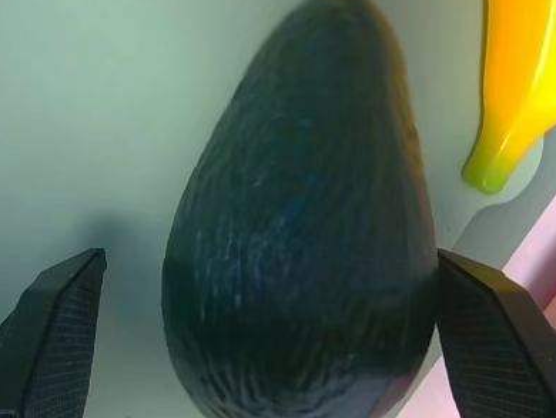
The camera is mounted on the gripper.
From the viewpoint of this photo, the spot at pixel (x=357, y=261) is 101 millimeters away.
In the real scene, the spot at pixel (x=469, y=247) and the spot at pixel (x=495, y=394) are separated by 85 millimeters, point to point.
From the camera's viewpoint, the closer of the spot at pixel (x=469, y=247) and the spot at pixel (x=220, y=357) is the spot at pixel (x=220, y=357).
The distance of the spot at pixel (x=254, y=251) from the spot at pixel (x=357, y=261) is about 18 millimeters.
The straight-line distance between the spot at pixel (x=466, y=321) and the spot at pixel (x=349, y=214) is 32 millimeters.
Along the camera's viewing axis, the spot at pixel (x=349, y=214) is 103 millimeters out.
